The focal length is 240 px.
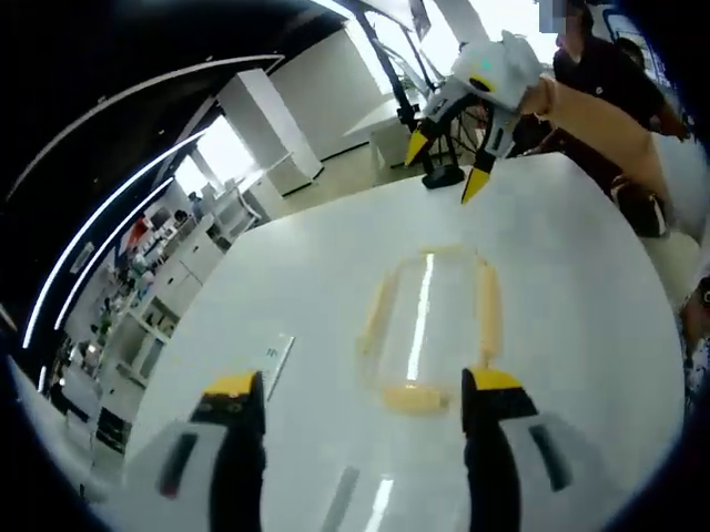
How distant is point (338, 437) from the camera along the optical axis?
20.7 centimetres

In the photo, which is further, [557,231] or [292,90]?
[292,90]

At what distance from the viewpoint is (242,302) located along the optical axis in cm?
50.7

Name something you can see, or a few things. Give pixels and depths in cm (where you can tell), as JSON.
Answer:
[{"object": "clear storage box", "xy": [427, 321]}, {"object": "strip", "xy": [270, 366], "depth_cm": 32.5}, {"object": "white table", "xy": [277, 266], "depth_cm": 54.8}]

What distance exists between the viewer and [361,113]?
13.187ft

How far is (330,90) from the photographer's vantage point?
3.714 m

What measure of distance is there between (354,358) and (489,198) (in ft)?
1.174

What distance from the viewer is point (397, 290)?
0.326m

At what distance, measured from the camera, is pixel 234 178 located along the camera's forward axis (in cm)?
468.4

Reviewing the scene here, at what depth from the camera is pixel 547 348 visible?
0.170 m

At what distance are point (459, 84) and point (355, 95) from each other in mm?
4803

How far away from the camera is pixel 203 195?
4.058 meters

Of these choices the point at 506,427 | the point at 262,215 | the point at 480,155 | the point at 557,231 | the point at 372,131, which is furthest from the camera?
the point at 262,215

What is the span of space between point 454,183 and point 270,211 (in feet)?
9.007

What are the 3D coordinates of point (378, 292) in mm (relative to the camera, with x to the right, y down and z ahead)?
(27, 37, 340)

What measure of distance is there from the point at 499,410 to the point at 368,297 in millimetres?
283

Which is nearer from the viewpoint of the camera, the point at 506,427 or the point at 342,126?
the point at 506,427

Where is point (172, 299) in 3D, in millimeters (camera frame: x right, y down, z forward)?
(-1663, 294, 1565)
